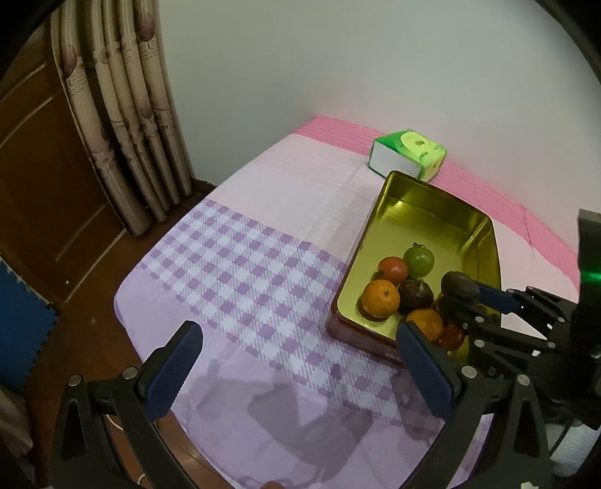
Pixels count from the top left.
### Work out how far the surface at (201, 428) is from the camera's viewpoint. In cm, please.
15.4 centimetres

### Work out how far the surface at (237, 275) is from the camera's viewpoint. In cm, please.
24.8 centimetres

### Work out how far the surface at (147, 314) is from the camera's viewpoint. In cm, please.
21.5 centimetres

### Work out how far the surface at (103, 278) is from the camera's viewpoint. In cm, please.
80.8 centimetres

### Work out how far the surface at (206, 107) is from the camera's viewpoint. In cm, please.
67.1 centimetres

